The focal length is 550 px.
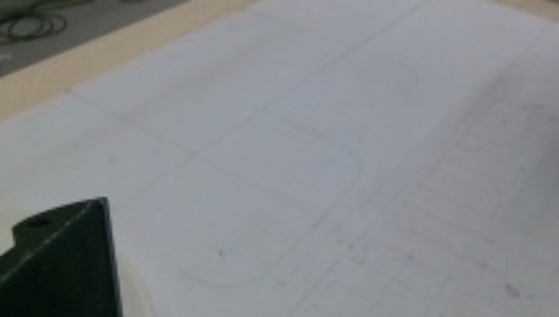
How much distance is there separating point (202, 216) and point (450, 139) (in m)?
0.184

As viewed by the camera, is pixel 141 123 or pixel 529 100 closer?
pixel 141 123

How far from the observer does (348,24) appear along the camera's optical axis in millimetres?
535

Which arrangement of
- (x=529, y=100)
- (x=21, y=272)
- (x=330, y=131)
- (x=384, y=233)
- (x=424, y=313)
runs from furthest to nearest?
(x=529, y=100)
(x=330, y=131)
(x=384, y=233)
(x=424, y=313)
(x=21, y=272)

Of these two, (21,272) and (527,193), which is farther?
(527,193)

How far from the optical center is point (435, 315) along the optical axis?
0.266 meters

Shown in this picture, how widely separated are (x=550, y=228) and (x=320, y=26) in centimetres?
29.7

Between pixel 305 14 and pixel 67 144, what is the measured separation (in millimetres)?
274

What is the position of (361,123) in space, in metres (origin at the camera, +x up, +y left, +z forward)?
(0.025, -0.060, 0.401)

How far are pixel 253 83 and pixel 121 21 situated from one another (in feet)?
5.628

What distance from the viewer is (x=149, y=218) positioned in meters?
0.321

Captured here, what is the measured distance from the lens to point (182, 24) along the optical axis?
551mm

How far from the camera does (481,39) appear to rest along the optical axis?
516 millimetres

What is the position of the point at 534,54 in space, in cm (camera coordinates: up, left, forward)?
(9.5, -23.6, 49.7)

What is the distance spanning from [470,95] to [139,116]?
10.08 inches

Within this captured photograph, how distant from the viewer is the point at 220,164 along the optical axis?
1.182 feet

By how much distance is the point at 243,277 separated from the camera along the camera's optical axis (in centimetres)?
28.6

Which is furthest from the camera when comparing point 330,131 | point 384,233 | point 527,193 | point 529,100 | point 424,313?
point 529,100

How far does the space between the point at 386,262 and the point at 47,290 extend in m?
0.239

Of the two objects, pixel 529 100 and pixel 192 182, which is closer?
pixel 192 182

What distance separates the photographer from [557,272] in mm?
288

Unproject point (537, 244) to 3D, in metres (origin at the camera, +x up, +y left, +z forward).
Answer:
(-0.049, -0.149, 0.306)

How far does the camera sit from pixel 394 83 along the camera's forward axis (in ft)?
1.473
